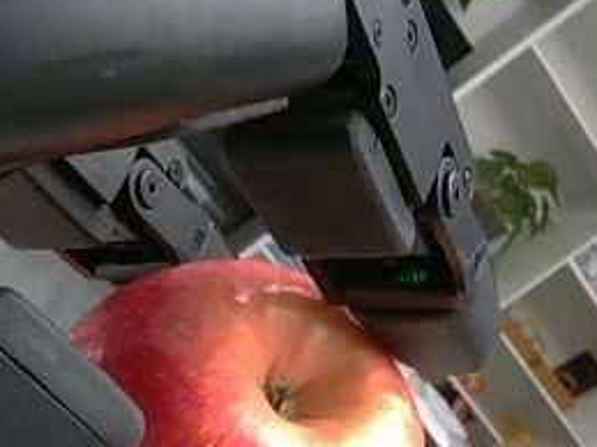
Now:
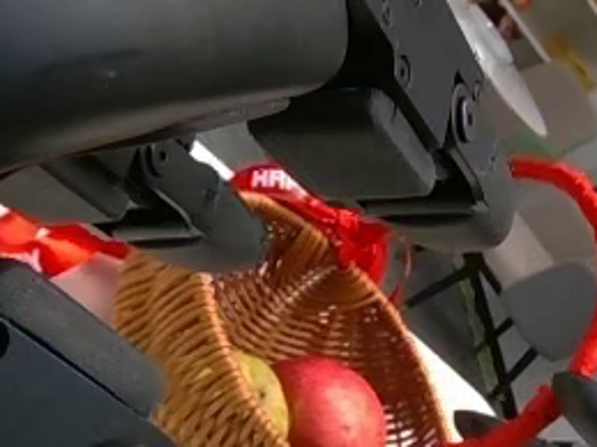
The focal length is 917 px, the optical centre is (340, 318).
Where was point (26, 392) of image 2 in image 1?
on the gripper
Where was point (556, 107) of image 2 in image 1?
out of view
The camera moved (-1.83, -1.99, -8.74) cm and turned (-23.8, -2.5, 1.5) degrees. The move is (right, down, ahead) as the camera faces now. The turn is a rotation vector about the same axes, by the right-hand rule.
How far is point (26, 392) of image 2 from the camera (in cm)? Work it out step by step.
Match in image 1: it moves with the camera, so can't triangulate
Depth by eye ≈ 9.5 cm
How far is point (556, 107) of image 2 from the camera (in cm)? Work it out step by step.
Match in image 1: out of view, so can't triangulate
Depth by eye ≈ 351.0 cm
